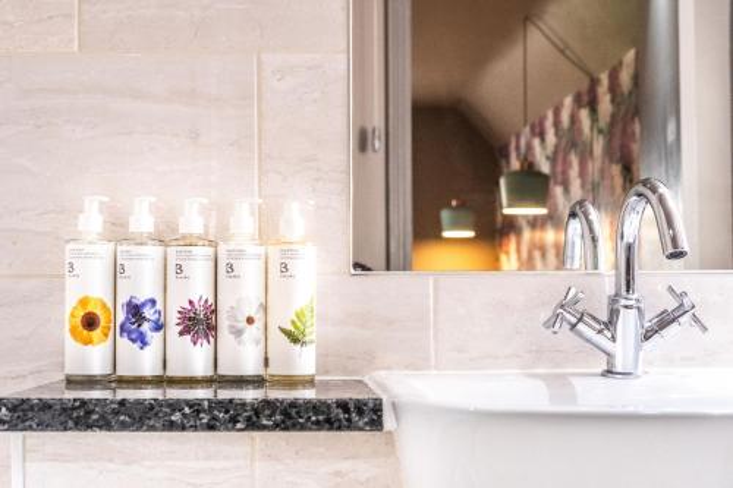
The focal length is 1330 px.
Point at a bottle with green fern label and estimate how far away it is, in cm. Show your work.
Location: (291, 302)
Edge pixels: (291, 381), (292, 202)
Apparent size = sqrt((292 - 291)^2 + (381 - 202)^2) = 179 px
Actual size ≈ 19.5 cm
Distance from the camera = focal length * actual size / apparent size = 1330 * 19.5 / 179 = 144.9 cm
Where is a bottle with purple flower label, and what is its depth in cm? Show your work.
Location: (141, 299)
Edge pixels: (140, 380), (142, 197)
Apparent size = sqrt((142 - 140)^2 + (380 - 197)^2) = 183 px
Actual size ≈ 20.0 cm
Distance from the camera = focal length * actual size / apparent size = 1330 * 20.0 / 183 = 145.4 cm
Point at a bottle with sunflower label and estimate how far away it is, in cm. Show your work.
Location: (90, 299)
Edge pixels: (88, 380), (91, 197)
Apparent size = sqrt((91 - 88)^2 + (380 - 197)^2) = 183 px
Actual size ≈ 20.0 cm
Distance from the camera = focal length * actual size / apparent size = 1330 * 20.0 / 183 = 145.4 cm
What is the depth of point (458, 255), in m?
1.546
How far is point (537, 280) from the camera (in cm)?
154.6
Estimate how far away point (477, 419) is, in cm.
125.5
